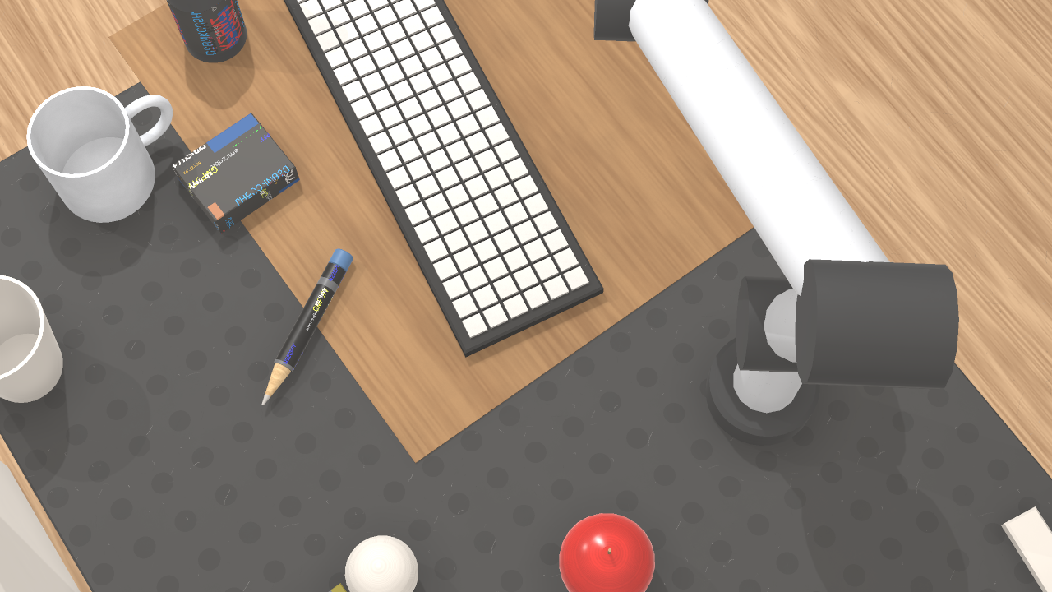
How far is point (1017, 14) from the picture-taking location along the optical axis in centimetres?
208.7

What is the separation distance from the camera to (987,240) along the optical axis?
77.26 inches

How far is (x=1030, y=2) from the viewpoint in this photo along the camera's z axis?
2.09m

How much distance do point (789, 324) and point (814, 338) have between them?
150 millimetres

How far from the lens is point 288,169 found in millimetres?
1270

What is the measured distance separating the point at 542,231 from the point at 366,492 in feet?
0.87

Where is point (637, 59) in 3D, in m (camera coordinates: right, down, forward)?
(0.101, -0.215, 1.340)

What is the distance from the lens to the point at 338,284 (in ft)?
4.10

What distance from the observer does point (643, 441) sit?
1214 mm

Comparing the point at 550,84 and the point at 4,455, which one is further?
the point at 4,455

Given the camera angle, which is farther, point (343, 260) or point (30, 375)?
point (343, 260)

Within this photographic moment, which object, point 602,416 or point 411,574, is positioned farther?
point 602,416

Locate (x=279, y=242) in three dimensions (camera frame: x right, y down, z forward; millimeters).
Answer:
(-213, -47, 1276)

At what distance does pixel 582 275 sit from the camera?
1.25m

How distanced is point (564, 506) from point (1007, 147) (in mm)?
1095

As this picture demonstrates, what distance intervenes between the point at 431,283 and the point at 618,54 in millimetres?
282

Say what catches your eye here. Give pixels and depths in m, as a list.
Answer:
- marker (308, 320): 1.232 m
- keyboard (448, 164): 1.284 m

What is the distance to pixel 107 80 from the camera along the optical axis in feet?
6.72
